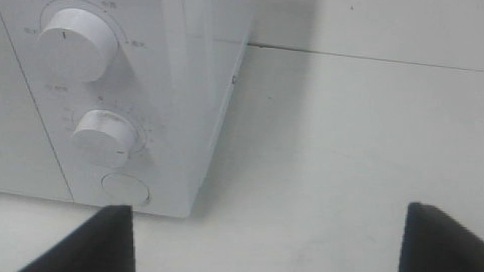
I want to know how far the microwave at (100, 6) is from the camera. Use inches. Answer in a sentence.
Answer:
Measured from the camera, the microwave at (100, 6) is 10.6in away.
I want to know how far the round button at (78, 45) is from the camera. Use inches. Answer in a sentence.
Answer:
Measured from the camera, the round button at (78, 45) is 10.5in away.
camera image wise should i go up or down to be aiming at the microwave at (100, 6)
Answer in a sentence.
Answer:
The gripper, to aim squarely at the microwave at (100, 6), must move in the image up.
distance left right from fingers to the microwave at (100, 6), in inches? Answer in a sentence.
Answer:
Lining my fingers up with the microwave at (100, 6) takes a sideways move of 3.3in to the left.
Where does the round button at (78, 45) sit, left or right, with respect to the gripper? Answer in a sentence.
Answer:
To bring the tool in line with the round button at (78, 45), nudge it left.
